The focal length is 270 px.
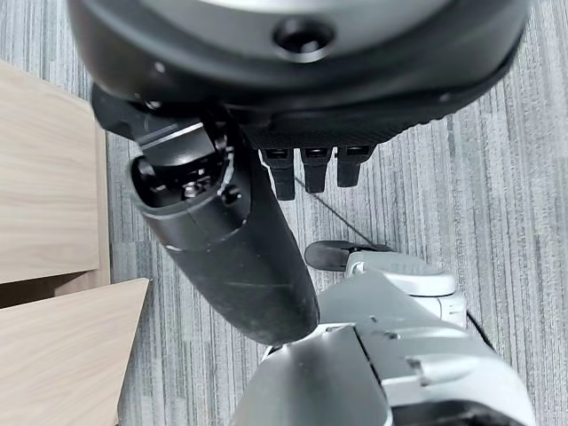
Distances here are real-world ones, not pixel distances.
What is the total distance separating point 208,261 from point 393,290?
0.184 meters

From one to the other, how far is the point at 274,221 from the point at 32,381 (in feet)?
2.040

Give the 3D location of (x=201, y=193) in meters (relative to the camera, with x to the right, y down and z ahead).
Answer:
(-0.019, -0.007, 0.064)

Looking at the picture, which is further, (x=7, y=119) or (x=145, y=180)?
(x=7, y=119)

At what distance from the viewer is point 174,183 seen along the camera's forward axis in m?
0.066

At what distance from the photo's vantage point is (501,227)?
1.675 feet

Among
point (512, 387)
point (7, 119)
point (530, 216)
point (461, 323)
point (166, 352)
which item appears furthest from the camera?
point (166, 352)

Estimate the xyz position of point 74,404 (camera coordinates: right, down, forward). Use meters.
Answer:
(-0.411, 0.358, 0.521)

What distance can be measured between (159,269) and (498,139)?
2.541ft

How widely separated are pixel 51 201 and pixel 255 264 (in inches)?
24.43

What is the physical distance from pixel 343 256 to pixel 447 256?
205 mm

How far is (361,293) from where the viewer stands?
209 millimetres

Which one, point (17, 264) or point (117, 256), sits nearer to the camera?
point (17, 264)

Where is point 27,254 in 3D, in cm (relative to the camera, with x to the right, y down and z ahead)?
(-45.2, 5.7, 47.0)

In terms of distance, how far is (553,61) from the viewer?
0.489 metres

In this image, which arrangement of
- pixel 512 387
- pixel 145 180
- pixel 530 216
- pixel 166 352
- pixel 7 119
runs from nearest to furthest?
pixel 145 180
pixel 512 387
pixel 7 119
pixel 530 216
pixel 166 352

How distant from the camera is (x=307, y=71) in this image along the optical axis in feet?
0.157

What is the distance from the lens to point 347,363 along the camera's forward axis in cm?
12.9

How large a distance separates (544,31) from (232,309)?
75.7 cm

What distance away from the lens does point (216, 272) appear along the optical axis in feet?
0.261

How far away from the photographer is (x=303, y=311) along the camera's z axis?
0.108 metres

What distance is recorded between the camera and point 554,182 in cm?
49.2
